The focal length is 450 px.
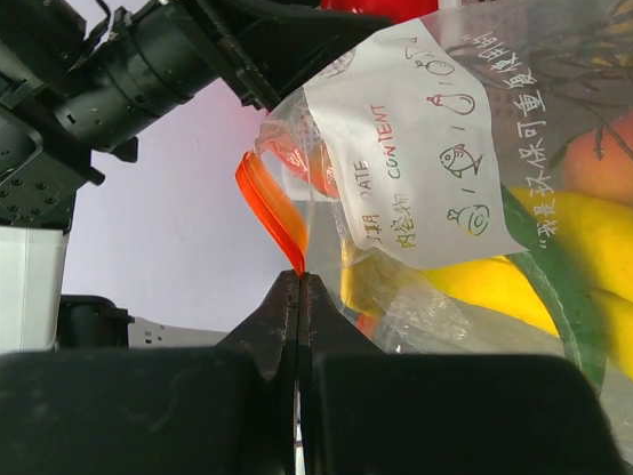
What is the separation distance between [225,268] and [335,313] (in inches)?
33.75

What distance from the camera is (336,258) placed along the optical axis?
0.14 metres

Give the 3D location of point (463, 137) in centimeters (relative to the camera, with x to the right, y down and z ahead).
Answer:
(4.5, -3.1, 13.8)

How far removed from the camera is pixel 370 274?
149 millimetres

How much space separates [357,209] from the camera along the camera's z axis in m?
0.14

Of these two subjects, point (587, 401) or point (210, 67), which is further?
point (210, 67)

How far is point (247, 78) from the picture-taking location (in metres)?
0.24

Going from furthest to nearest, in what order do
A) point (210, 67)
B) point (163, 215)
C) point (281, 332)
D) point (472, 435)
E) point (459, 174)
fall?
point (163, 215)
point (210, 67)
point (459, 174)
point (281, 332)
point (472, 435)

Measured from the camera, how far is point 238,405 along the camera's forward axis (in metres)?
0.04

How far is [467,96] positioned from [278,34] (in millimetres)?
133

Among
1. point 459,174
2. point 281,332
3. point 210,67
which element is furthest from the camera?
point 210,67

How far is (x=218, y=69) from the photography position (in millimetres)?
255

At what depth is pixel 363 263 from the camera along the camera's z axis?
5.76 inches

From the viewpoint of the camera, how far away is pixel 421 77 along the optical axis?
0.15m

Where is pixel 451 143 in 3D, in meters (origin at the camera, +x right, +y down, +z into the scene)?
(0.042, -0.029, 0.138)

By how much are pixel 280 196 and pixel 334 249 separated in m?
0.02

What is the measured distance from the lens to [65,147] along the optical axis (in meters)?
0.28

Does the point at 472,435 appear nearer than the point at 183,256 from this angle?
Yes

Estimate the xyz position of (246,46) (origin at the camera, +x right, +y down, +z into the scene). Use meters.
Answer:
(-0.038, -0.102, 0.235)

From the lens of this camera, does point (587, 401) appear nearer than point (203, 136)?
Yes

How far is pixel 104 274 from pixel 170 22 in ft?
2.35

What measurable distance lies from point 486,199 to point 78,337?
456 mm

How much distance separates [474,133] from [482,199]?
2.1cm
